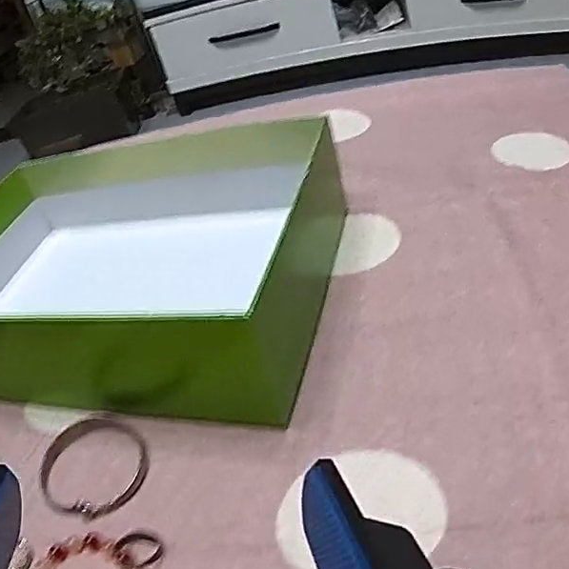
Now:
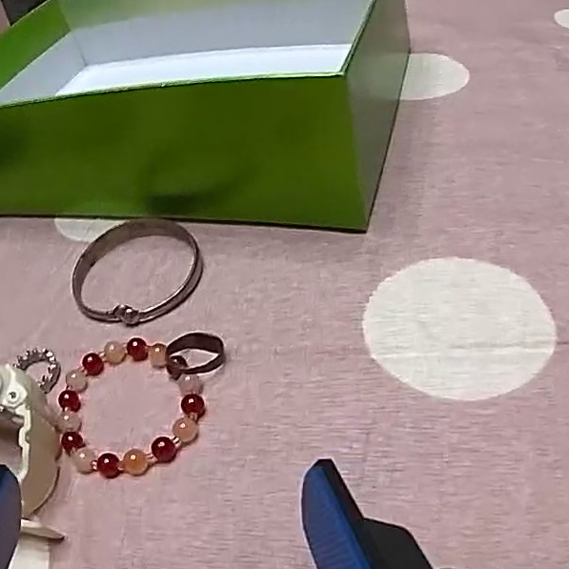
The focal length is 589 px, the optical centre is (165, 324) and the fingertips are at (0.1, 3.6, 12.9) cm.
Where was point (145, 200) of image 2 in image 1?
[100, 397]
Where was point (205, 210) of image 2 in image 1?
[151, 407]
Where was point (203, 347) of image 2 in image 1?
[146, 541]
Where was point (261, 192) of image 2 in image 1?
[198, 392]
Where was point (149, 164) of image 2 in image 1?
[102, 363]
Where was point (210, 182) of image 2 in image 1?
[154, 382]
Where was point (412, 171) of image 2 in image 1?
[335, 358]
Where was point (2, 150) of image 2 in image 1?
out of view
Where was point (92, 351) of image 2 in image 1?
[57, 542]
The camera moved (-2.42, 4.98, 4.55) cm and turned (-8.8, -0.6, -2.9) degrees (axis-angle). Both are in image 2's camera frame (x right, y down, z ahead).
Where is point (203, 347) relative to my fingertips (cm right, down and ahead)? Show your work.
Same point in image 1: (146, 541)
Lens distortion: too large to triangulate
Depth by eye ≈ 22.3 cm
Right of the camera = (x - centre x) * depth / focal length = (203 - 165) * 22.3 / 589 = 1.4 cm
Down from the camera = (y - centre y) * depth / focal length = (347 - 324) * 22.3 / 589 = 0.9 cm
From the fingertips = (right, down, depth) - fingertips = (1.4, 0.9, 22.3) - (0.1, 3.6, 12.9) = (1.3, -2.7, 9.4) cm
Between the fingers? no
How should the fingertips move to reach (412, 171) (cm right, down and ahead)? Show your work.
Same point in image 1: (335, 358)
Lens distortion: too large to triangulate
Depth by eye ≈ 25.7 cm
Right of the camera ≈ 11.8 cm
Down from the camera ≈ -7.3 cm
From the fingertips = (right, down, depth) - fingertips = (11.8, -7.3, 25.7) - (0.1, 3.6, 12.9) = (11.7, -10.9, 12.8) cm
Between the fingers? no
